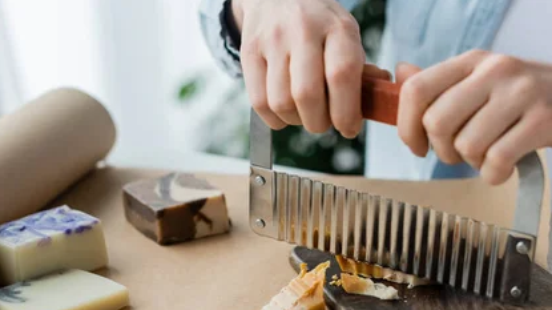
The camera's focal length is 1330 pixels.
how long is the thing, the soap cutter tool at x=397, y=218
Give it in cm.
around 17.7 centimeters
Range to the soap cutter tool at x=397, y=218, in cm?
around 80.8 centimeters
